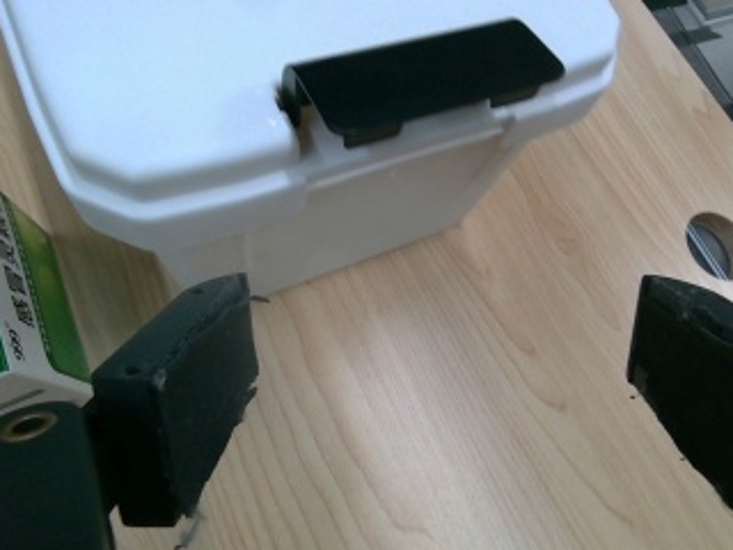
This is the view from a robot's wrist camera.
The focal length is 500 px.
Q1. Say the depth of the spot at (x=489, y=276).
Options: 46.4 centimetres | 28.2 centimetres
A1. 28.2 centimetres

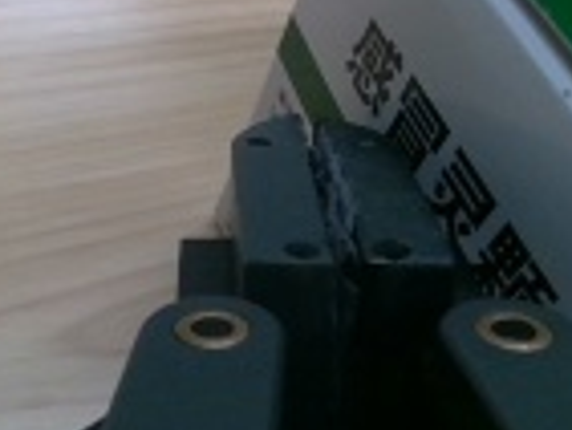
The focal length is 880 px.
Q2. Say the depth of the spot at (x=436, y=229).
Options: 1.8 centimetres | 8.7 centimetres | 4.0 centimetres | 19.0 centimetres
A2. 8.7 centimetres

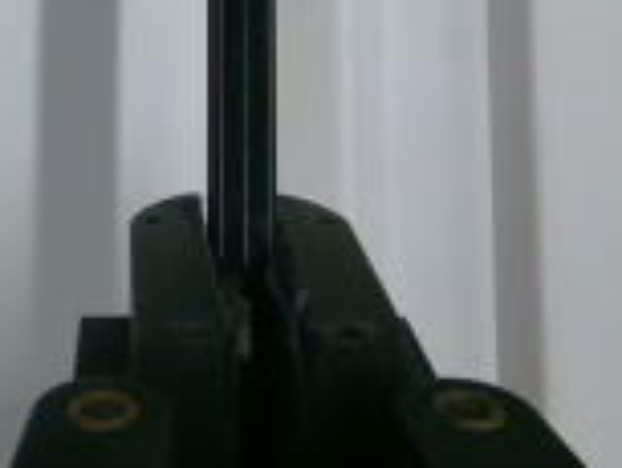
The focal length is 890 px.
Q3. Say the depth of the spot at (x=367, y=307).
Options: 8.7 centimetres | 17.9 centimetres | 4.2 centimetres | 37.0 centimetres
A3. 8.7 centimetres

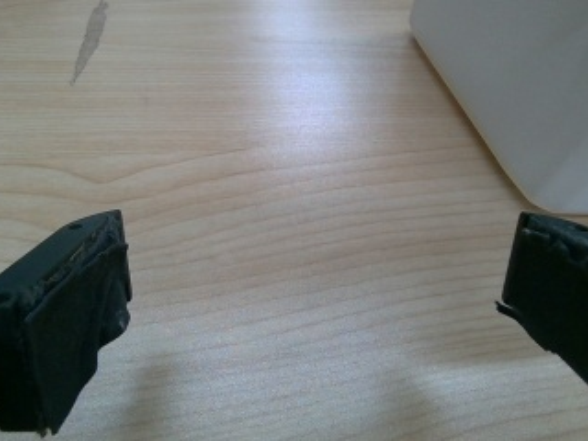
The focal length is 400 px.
Q4. Say the depth of the spot at (x=509, y=208).
Options: 9.7 centimetres | 16.3 centimetres
A4. 16.3 centimetres

